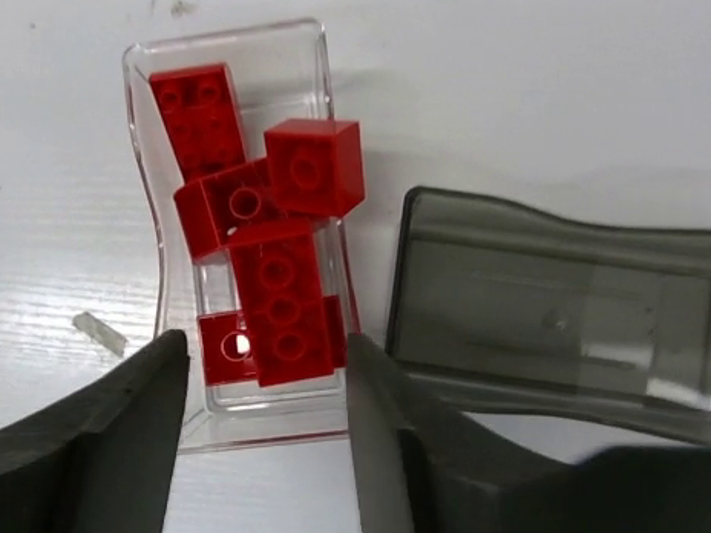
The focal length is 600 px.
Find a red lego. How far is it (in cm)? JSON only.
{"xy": [313, 152], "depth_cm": 21.7}
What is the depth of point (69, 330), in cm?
29.5
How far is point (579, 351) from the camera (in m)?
0.276
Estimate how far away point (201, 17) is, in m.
0.301
